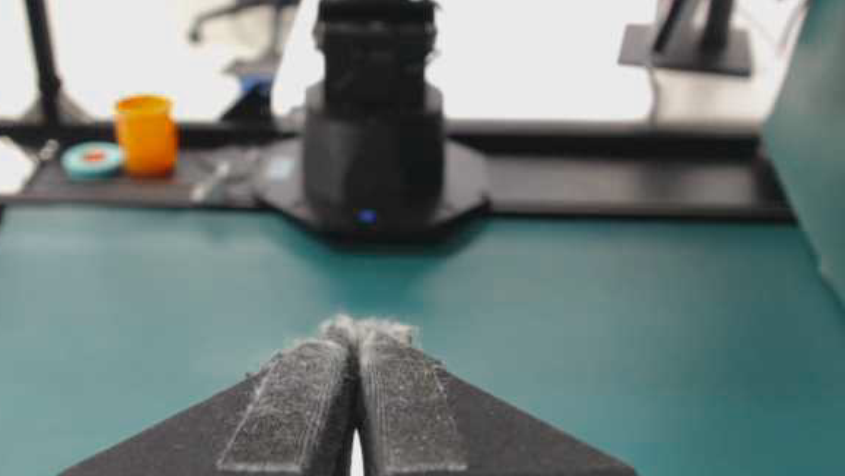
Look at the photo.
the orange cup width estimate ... 0.06 meters
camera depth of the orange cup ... 0.91 meters
